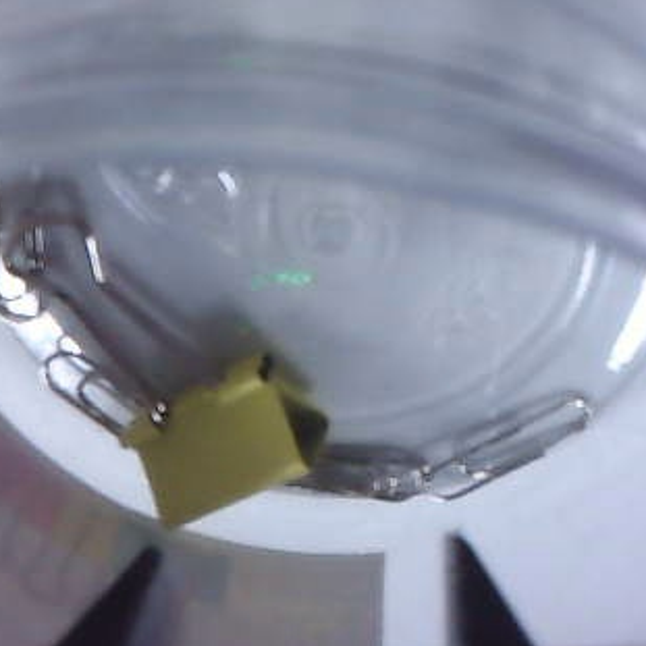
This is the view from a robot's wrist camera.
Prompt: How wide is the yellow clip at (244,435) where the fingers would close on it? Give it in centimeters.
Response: 1.7 centimeters

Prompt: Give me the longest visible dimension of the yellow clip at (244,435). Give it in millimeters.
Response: 25 millimeters

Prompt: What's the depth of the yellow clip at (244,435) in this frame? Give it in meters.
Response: 0.133 meters

